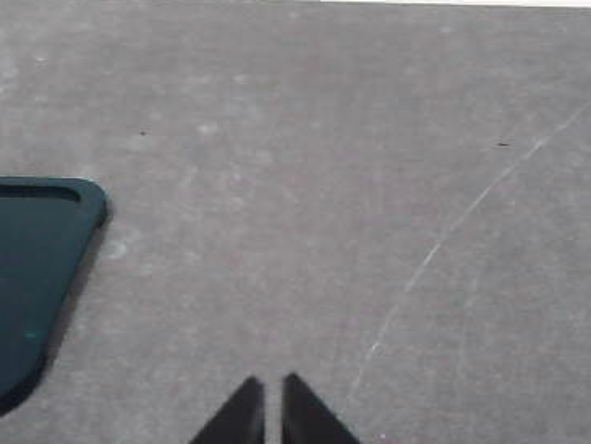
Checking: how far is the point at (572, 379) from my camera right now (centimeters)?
29cm
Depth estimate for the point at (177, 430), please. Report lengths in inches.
10in
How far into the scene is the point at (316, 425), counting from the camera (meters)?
0.10m
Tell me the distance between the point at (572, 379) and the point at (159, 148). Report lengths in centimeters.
26cm
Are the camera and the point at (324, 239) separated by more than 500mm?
No
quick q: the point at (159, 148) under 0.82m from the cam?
Yes
